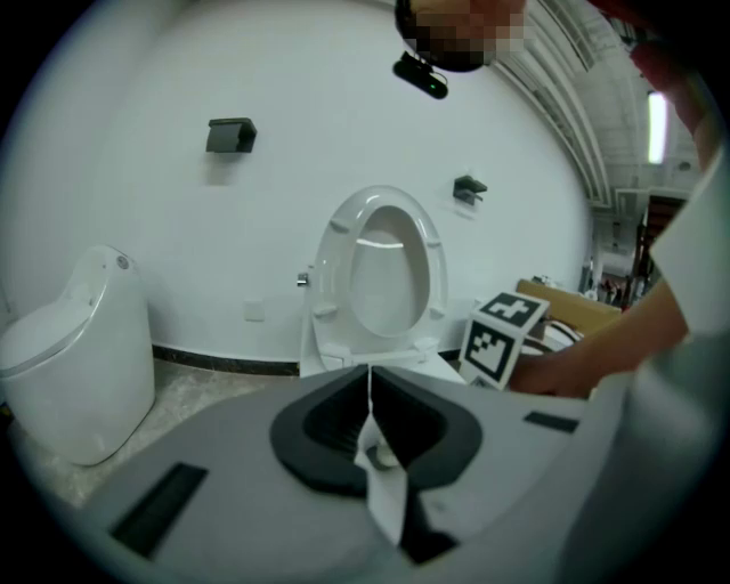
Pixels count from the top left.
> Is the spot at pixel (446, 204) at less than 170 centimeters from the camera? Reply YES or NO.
YES
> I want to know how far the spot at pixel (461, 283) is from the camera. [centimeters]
around 91.8 centimeters
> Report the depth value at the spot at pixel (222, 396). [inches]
around 21.1 inches
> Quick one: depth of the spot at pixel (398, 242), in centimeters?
around 43.9 centimeters
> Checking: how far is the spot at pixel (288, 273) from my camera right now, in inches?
around 25.9 inches
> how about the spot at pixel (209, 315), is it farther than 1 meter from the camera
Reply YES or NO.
NO
